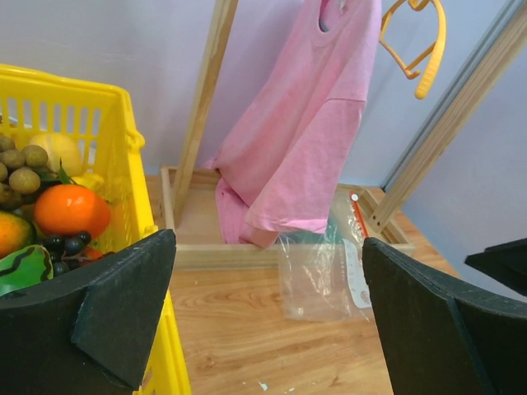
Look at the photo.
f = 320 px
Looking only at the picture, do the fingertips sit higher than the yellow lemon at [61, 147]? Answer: No
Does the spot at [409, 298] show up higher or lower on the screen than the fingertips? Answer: Lower
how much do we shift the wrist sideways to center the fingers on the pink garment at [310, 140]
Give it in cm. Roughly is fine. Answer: Right by 4 centimetres
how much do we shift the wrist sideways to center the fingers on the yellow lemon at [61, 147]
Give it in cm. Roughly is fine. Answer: Left by 28 centimetres
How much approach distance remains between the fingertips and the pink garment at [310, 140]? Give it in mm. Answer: 203 millimetres
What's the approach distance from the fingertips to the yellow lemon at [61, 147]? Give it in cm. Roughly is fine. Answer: 23 centimetres
